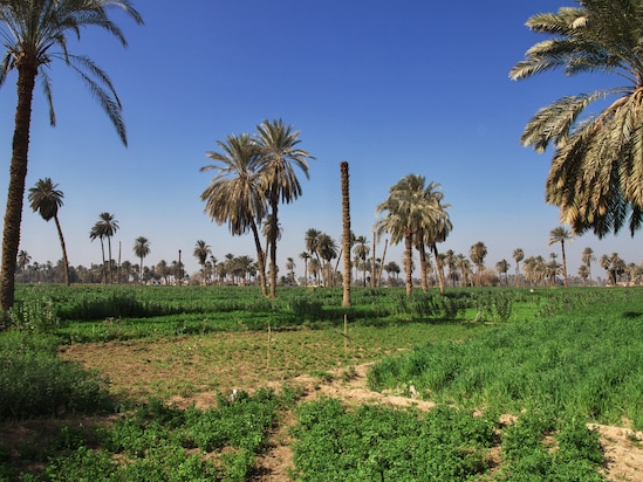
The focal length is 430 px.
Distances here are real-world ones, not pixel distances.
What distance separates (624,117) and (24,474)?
1681 centimetres

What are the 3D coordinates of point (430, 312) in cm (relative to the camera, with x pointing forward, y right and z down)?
(2709, 682, 452)

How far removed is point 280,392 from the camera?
888cm

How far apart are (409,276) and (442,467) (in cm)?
3207

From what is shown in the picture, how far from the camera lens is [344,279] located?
28575 mm

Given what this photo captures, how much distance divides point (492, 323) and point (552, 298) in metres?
15.3

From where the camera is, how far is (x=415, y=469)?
5.00m

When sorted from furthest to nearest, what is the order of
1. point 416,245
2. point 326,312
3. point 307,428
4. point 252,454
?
1. point 416,245
2. point 326,312
3. point 307,428
4. point 252,454

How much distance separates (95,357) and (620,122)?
57.3 ft

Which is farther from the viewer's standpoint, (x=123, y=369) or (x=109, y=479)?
(x=123, y=369)

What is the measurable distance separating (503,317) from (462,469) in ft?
70.3

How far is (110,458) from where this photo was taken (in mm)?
5501

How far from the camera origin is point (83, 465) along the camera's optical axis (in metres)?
5.23

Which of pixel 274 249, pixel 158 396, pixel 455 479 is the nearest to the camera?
pixel 455 479

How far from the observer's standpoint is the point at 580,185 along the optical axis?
15.1m

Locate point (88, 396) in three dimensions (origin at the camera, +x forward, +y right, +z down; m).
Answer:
(7.55, -4.11, 2.73)

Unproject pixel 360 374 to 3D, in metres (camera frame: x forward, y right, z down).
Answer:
(11.36, 1.01, 3.53)

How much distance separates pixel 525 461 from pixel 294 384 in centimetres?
589

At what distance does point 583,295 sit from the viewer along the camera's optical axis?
40672 mm

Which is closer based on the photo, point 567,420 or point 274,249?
point 567,420

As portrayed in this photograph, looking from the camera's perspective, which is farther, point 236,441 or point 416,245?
point 416,245

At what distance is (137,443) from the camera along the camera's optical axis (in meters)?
5.84

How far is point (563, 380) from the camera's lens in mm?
7891
